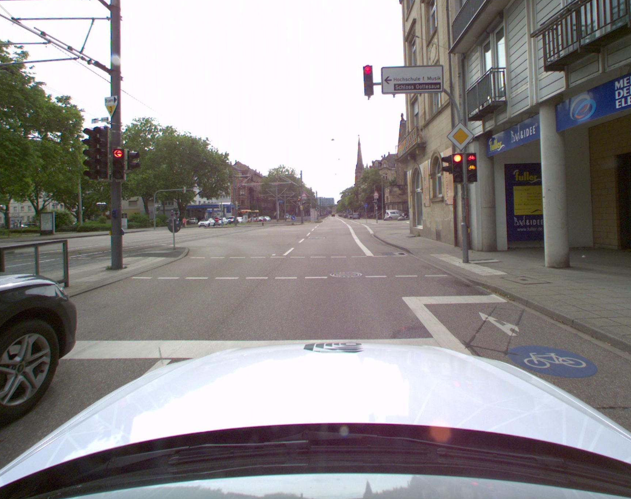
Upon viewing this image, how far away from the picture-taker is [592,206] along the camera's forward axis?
11.6 metres

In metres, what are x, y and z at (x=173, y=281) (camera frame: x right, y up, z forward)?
(-3.14, -0.67, 8.11)

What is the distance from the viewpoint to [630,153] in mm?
10326

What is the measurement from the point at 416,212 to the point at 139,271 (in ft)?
51.5

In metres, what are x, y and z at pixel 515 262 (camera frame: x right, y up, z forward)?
(5.39, -0.32, 9.43)

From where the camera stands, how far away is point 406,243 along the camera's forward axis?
15857 millimetres

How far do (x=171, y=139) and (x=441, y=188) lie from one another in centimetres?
6284

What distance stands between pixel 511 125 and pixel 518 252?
396 cm

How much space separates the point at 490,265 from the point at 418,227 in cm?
1081

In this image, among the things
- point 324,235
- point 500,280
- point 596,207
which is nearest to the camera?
point 500,280

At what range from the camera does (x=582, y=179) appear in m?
11.6

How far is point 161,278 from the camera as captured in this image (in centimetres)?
846

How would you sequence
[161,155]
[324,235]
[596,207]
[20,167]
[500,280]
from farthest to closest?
[161,155] → [20,167] → [324,235] → [596,207] → [500,280]

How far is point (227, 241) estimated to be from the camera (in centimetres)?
1994

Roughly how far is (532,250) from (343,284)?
7693 millimetres

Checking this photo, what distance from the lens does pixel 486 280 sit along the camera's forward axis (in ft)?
23.3

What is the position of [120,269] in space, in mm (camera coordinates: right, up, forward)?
(-5189, -499, 9730)

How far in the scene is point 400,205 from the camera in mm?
71042

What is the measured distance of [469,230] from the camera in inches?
493

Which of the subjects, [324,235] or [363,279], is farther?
[324,235]

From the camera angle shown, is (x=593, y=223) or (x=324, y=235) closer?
(x=593, y=223)

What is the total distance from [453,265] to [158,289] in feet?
23.7

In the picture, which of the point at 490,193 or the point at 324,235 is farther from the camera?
the point at 324,235
